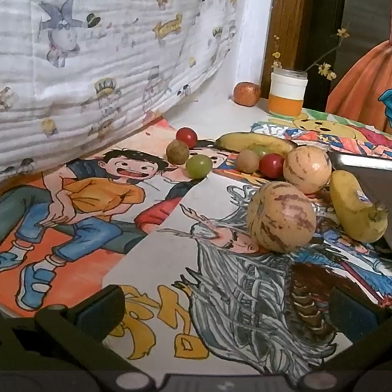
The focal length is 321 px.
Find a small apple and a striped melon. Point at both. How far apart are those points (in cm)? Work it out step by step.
Small apple: pixel (246, 93), depth ≈ 72.1 cm
Striped melon: pixel (281, 216), depth ≈ 21.6 cm
Difference in the image plane ≈ 28.0 cm
Depth difference = 72.1 − 21.6 = 50.5 cm
Straight-line distance = √(difference in the image plane² + depth difference²) = √(28.0² + 50.5²) = 57.7 cm
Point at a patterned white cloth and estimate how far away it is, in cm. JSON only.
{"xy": [29, 20], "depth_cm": 18.4}
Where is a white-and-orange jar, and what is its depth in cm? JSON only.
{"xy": [286, 91], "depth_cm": 66.7}
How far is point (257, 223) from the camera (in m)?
0.228
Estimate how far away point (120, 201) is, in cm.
27.9
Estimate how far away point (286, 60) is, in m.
0.727
